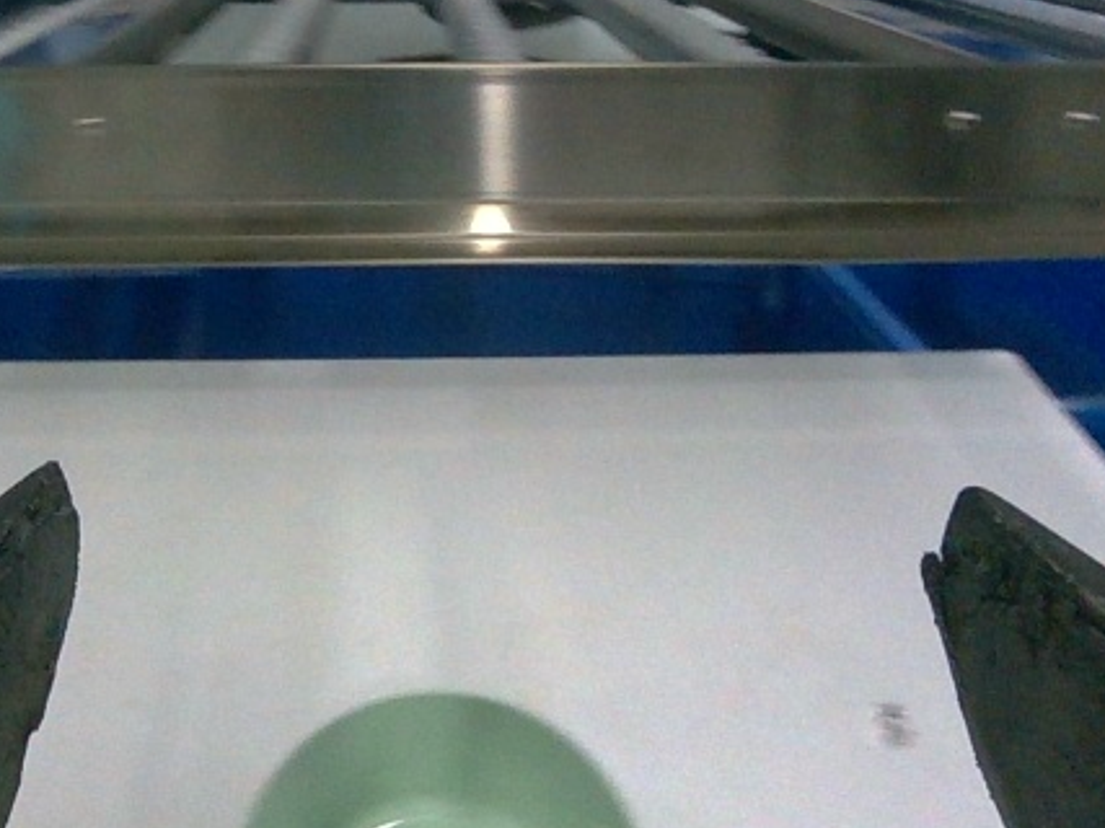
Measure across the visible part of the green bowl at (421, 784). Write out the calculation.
Actual size ≈ 10.5 cm
Edges: (270, 784), (606, 784)
Size in pixels = 606 − 270 = 336 px
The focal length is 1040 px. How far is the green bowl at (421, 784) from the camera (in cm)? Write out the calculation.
Depth = focal length × actual size ÷ size in pixels = 1040 × 10.5 ÷ 336 = 32.5 cm
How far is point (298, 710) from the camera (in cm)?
39.8
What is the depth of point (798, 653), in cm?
42.1
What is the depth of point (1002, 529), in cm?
9.1
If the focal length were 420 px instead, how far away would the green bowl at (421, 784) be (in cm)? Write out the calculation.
Depth = focal length × actual size ÷ size in pixels = 420 × 10.5 ÷ 336 = 13.1 cm
